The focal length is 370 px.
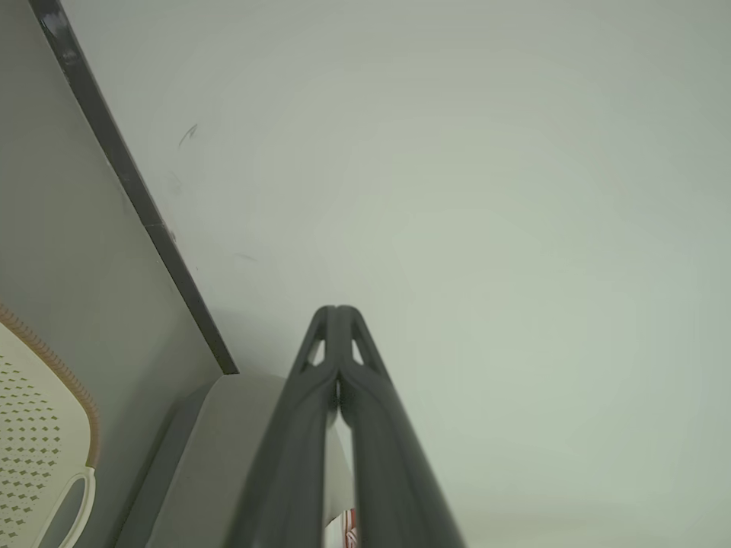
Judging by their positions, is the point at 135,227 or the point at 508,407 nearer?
the point at 135,227

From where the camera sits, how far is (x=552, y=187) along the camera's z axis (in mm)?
706

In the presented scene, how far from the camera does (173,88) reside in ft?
2.023

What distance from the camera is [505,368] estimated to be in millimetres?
904

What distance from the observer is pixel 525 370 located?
0.903m

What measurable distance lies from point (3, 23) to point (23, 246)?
0.346 m

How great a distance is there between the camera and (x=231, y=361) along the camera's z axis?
916 millimetres

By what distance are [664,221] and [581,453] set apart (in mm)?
701

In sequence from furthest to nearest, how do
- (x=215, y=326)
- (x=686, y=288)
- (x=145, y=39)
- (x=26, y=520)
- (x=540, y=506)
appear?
(x=540, y=506) > (x=215, y=326) > (x=686, y=288) > (x=145, y=39) > (x=26, y=520)

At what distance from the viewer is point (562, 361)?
2.873ft

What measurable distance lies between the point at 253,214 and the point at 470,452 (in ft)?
2.893

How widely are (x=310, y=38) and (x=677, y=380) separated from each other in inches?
39.79

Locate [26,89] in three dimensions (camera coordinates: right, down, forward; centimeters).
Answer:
(-54.5, -30.0, 55.0)

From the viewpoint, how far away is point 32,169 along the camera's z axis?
55.0 cm

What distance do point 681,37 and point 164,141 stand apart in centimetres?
83.6

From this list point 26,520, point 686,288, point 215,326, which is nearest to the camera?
point 26,520

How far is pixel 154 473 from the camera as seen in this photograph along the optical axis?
2.187 feet

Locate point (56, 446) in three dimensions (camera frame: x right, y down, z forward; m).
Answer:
(-0.342, 0.191, 0.369)

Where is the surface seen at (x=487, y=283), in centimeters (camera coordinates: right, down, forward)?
(26.2, 2.2, 80.6)

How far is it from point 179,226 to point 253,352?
350mm

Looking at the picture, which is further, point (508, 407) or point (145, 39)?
point (508, 407)

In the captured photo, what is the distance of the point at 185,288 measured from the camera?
81.3cm

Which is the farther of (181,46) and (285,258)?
(285,258)
